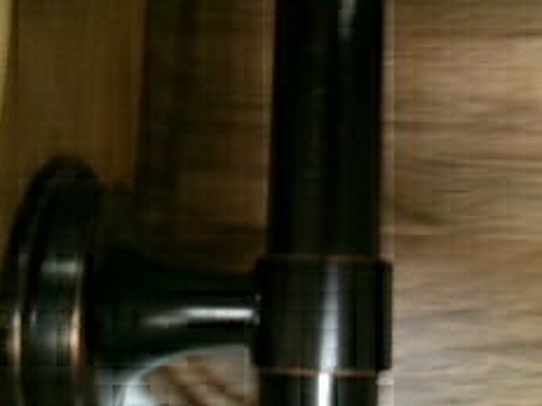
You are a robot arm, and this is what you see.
Question: Checking: how far is the surface at [228, 203] from the surface at [496, 165]? Use mm. No need to be exact. Digits only.
Answer: 77

Question: camera to the surface at [503, 289] distance pls
Use mm. No need to be exact. Digits only.
Answer: 201

Question: How far does the surface at [437, 282] lie from the point of view of this shot? Use mm. No need to be exact. Digits only.
Answer: 202

